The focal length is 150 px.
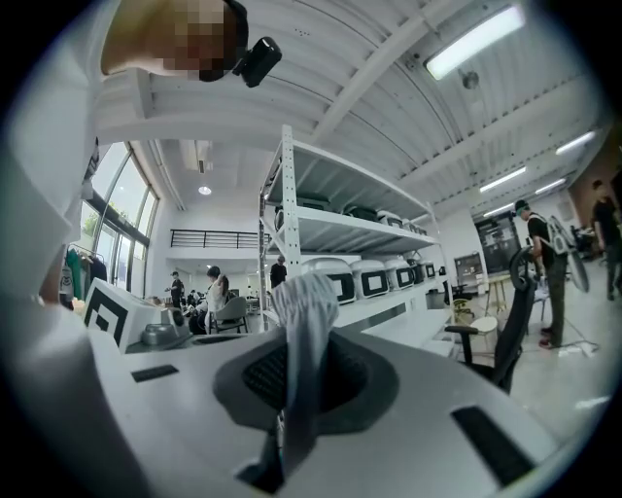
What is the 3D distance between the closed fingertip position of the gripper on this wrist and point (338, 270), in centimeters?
67.8

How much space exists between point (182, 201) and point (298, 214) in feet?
23.525

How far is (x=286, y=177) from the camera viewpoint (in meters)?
0.568

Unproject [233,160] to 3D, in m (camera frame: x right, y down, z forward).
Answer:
(-2.440, -2.821, 3.818)

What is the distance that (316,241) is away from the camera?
99.5cm

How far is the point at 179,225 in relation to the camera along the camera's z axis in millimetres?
4799

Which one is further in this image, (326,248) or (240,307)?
(240,307)

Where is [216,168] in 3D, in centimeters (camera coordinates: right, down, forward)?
(-320.4, -273.7, 401.2)

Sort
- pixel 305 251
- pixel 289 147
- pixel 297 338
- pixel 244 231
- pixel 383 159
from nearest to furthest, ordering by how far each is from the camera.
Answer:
pixel 297 338 → pixel 289 147 → pixel 305 251 → pixel 383 159 → pixel 244 231

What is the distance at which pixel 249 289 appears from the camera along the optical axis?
5.959 meters

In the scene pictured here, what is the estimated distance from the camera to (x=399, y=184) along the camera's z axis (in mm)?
2494

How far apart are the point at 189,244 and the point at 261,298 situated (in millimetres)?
6151

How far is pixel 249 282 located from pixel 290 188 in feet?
20.702

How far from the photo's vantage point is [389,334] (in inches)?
42.95

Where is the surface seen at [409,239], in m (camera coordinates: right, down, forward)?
(0.812, -0.090, 1.089)

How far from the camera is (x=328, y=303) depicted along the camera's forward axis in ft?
0.308

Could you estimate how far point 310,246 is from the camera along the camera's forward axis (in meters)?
1.114

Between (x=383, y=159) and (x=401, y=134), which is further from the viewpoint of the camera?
(x=383, y=159)

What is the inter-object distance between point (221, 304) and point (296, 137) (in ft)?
7.169

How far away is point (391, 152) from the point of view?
6.080ft

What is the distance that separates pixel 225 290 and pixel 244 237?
480.6cm

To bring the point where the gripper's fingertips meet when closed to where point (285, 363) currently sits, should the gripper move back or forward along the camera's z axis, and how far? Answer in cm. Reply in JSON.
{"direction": "back", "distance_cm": 2.8}

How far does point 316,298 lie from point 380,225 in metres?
0.839

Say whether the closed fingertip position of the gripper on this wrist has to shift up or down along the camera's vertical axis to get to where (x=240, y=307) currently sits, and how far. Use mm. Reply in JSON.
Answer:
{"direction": "down", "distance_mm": 687}

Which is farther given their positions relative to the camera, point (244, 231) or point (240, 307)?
point (244, 231)

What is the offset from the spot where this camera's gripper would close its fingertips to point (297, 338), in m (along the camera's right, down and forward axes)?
(-0.001, -0.001, -0.027)

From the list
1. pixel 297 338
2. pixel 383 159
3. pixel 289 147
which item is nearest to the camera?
pixel 297 338
